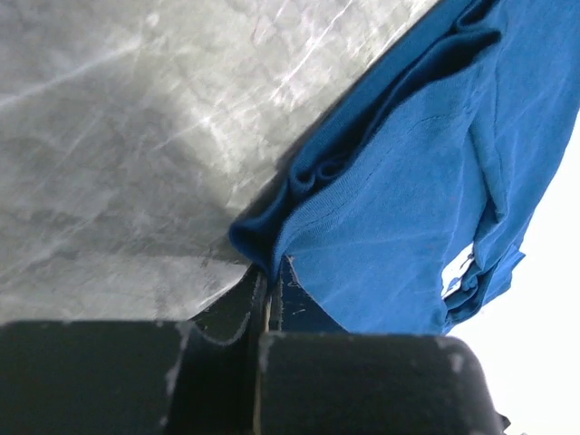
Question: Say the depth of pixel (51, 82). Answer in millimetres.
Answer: Around 69 millimetres

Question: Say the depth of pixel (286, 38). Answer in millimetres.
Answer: Around 92 millimetres

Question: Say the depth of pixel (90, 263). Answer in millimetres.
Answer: Around 101 millimetres

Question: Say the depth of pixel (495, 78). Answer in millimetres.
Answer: Around 164 millimetres

